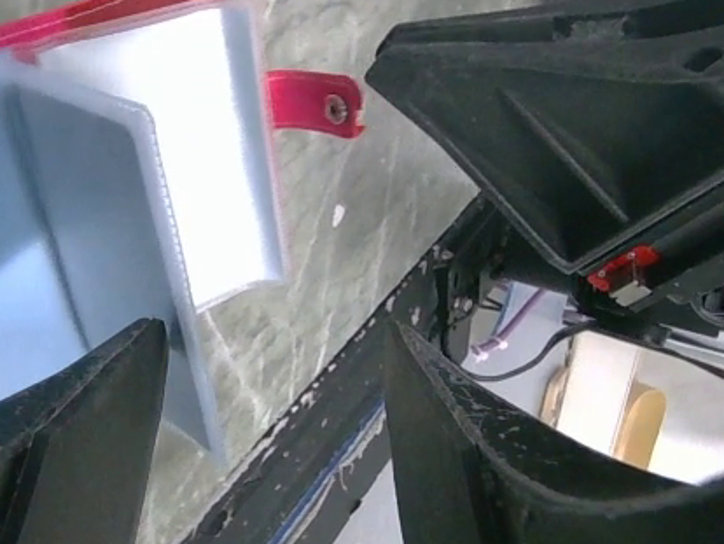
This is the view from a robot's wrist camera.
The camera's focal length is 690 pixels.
### Work out how far the point at (135, 62) is from the camera's viewpoint.
16.9 cm

### How far is the point at (63, 191) to the point at (128, 128)?
4.2 cm

### Compute the depth of the point at (343, 147) in camera coordinates.
30.2 cm

### How far is the point at (128, 128) from where the picture was taken?
11.6 cm

### Could you check which is nearer to the camera, the point at (25, 406) or the point at (63, 191)?
the point at (25, 406)

